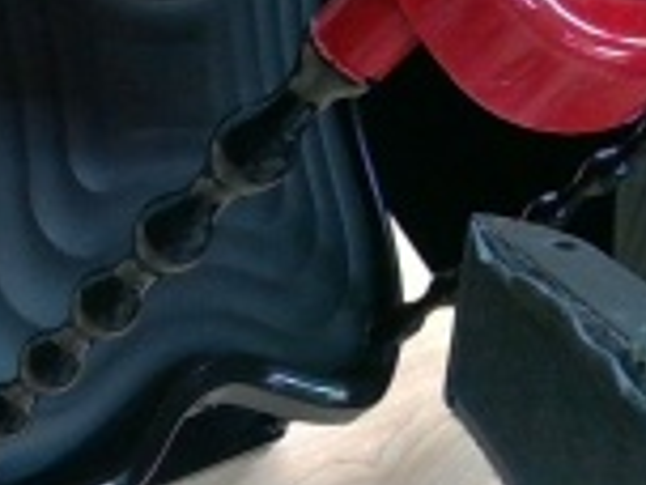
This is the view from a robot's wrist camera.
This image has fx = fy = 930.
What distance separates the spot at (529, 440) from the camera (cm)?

10

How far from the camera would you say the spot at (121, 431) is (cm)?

32

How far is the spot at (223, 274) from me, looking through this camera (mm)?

393

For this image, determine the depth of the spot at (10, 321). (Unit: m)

0.30

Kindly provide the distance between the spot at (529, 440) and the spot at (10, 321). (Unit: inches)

9

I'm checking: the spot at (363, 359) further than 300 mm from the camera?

Yep.

